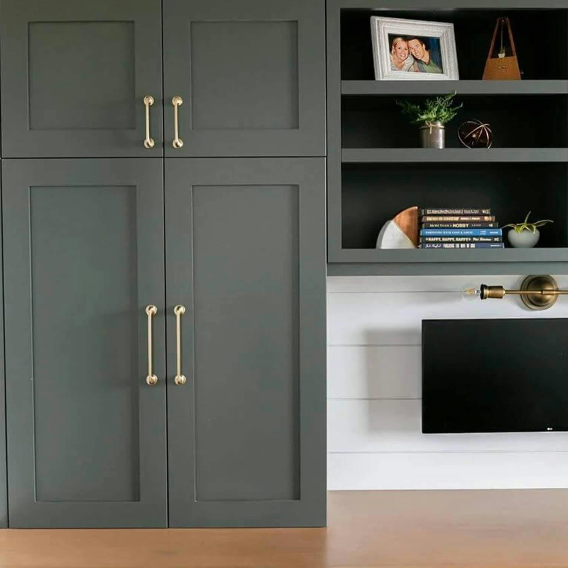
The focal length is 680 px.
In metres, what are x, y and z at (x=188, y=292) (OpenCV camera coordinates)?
(-0.27, 0.02, 1.94)

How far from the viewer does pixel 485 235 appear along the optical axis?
2028 mm

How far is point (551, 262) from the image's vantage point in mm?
1985

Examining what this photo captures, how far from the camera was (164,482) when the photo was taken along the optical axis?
1.96 m

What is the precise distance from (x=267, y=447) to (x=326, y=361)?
300mm

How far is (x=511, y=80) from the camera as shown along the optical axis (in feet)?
6.55

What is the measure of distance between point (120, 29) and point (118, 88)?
0.17 metres

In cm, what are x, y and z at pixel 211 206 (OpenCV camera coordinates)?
(-21, -22, 194)

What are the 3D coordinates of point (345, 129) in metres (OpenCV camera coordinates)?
(0.21, -0.52, 2.27)

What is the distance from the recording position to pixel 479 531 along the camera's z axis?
6.33ft

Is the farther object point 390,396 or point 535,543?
point 390,396

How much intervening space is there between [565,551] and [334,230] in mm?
1054

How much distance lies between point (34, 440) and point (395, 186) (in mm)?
1375

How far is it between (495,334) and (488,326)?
0.03 metres

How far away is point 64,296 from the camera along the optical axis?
76.8 inches

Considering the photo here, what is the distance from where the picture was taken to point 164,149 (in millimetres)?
1925

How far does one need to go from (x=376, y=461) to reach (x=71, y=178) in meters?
1.36

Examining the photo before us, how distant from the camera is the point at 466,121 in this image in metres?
2.27

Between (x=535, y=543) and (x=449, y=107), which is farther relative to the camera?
(x=449, y=107)

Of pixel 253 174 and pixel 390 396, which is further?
pixel 390 396

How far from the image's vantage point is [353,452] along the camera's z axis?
7.67 ft
